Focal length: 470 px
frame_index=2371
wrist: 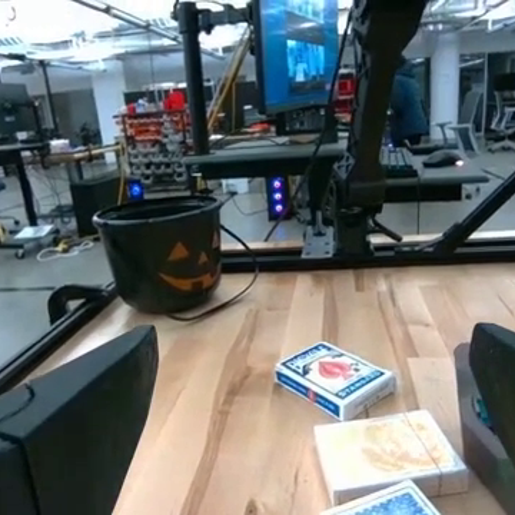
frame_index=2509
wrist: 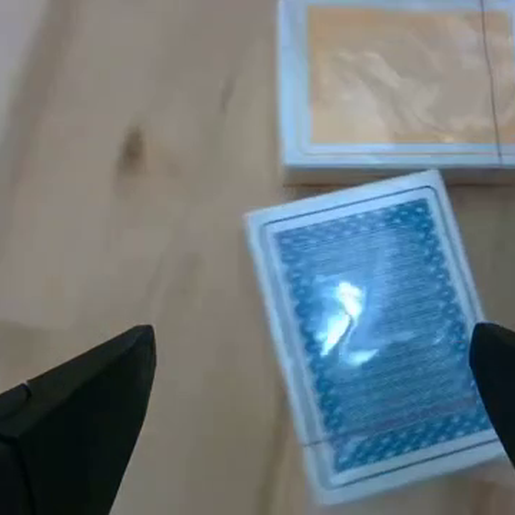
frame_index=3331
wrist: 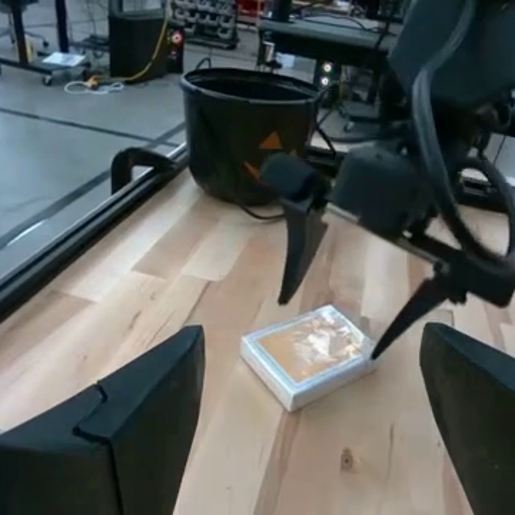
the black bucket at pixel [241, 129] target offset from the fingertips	49 mm to the left, 18 mm up and 433 mm forward
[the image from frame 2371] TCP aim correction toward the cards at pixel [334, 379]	42 mm to the right and 184 mm down
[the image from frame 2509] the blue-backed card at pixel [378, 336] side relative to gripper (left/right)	Right
